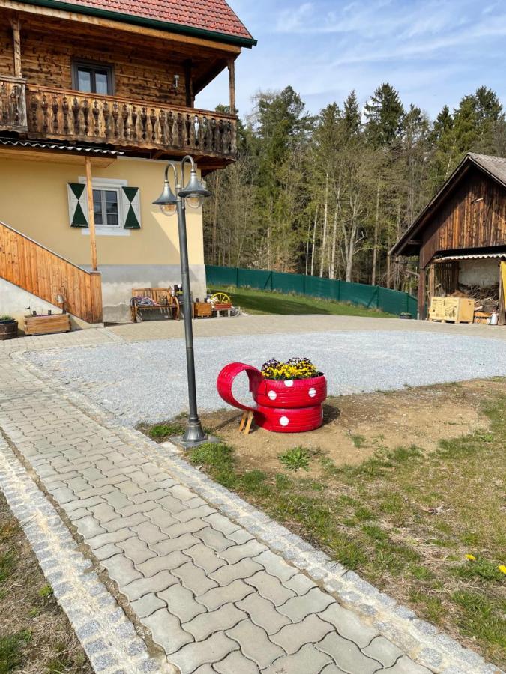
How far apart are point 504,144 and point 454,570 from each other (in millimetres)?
45145

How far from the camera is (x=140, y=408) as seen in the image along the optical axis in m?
6.11

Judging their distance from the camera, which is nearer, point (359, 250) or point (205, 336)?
point (205, 336)

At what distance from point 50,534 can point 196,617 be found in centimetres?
132

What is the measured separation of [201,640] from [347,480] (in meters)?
2.05

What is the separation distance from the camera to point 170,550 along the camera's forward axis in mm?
2977

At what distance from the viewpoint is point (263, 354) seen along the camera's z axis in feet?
31.1

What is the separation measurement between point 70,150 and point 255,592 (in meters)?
12.4

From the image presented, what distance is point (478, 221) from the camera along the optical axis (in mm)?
19516

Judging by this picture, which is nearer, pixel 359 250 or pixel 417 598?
pixel 417 598

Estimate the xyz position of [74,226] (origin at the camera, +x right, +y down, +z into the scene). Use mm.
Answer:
(-5054, -3132, 13867)

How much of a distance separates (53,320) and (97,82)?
766 cm

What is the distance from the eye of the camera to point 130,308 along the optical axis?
14984 mm

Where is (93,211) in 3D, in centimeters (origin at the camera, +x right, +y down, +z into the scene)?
(-431, -339, 1322)

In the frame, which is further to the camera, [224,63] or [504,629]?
[224,63]

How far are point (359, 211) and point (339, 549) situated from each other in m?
35.2

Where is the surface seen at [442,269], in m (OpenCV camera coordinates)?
(8.57, -3.03, 22.11)

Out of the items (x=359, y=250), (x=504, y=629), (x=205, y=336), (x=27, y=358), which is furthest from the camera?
(x=359, y=250)

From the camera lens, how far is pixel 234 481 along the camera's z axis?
3.96 m

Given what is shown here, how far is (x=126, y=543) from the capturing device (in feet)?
10.1

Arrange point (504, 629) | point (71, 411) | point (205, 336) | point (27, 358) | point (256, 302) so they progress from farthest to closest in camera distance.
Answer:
point (256, 302) > point (205, 336) > point (27, 358) > point (71, 411) > point (504, 629)

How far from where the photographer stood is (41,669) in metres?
2.12

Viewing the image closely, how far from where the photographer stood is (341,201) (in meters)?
36.0
